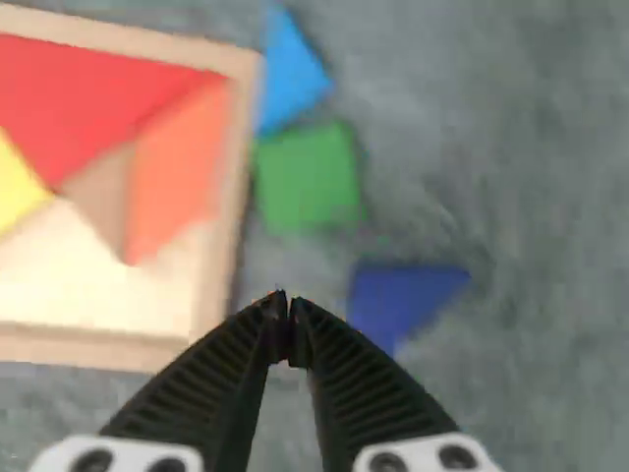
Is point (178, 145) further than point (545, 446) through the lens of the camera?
No

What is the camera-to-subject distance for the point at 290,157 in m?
0.16

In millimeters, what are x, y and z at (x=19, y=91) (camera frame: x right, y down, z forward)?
(-97, -47, 150)

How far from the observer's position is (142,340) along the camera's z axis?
16.8 cm

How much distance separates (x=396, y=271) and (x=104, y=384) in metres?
0.12

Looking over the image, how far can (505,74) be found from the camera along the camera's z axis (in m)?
0.17

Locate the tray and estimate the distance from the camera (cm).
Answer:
[223, 258], 16.4 cm

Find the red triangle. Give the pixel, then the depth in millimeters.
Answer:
(89, 98), 152 millimeters

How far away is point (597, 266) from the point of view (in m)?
0.18

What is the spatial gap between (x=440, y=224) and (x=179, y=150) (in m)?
0.10

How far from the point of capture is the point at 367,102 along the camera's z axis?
168 mm

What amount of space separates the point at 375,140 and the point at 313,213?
3.8cm

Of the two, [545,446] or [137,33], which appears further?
[545,446]

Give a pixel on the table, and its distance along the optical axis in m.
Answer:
[531, 138], 0.173 m

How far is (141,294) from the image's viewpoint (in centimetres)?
17.0

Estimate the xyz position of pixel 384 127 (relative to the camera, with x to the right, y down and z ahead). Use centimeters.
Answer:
(2.9, -3.9, 17.0)

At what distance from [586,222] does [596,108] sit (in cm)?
4.4

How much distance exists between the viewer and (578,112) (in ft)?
0.57

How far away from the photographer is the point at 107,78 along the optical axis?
0.15 m
